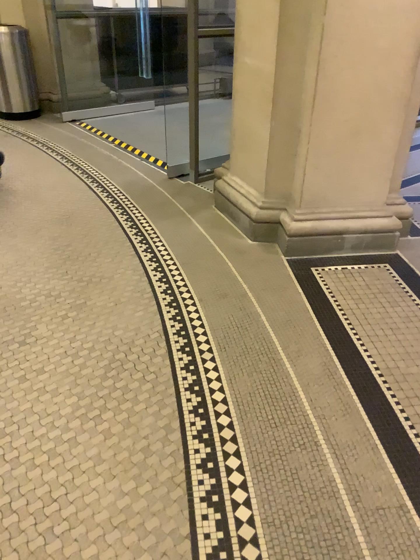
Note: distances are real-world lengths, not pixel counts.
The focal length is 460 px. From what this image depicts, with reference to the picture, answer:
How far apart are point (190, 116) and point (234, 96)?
0.81 meters

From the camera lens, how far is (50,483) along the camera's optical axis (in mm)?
1547

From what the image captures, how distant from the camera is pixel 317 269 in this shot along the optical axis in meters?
2.80

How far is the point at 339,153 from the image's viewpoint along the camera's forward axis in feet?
8.80

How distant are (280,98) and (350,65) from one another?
43 cm

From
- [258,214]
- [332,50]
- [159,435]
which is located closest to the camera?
[159,435]

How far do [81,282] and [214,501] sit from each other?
1508mm

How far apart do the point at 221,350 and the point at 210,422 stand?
16.7 inches

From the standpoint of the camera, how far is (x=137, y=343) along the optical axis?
7.10ft

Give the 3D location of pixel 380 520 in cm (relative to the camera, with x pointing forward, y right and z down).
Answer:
(145, 54, 77)

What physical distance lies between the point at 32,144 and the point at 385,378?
4283mm

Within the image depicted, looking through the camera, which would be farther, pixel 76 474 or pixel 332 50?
pixel 332 50

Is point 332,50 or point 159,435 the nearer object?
point 159,435

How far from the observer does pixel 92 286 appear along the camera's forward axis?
8.47 ft

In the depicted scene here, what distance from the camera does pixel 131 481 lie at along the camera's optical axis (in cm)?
156

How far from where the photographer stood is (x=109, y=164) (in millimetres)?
4367

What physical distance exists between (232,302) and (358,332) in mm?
658

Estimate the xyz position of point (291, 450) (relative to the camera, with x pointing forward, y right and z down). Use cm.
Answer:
(167, 29, 64)

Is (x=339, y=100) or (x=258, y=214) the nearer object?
(x=339, y=100)

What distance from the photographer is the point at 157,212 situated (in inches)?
136

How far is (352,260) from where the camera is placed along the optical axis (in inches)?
114

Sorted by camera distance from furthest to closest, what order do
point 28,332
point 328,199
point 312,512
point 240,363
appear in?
point 328,199
point 28,332
point 240,363
point 312,512

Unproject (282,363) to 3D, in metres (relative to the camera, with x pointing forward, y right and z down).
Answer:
(2.06, 0.33, 0.40)
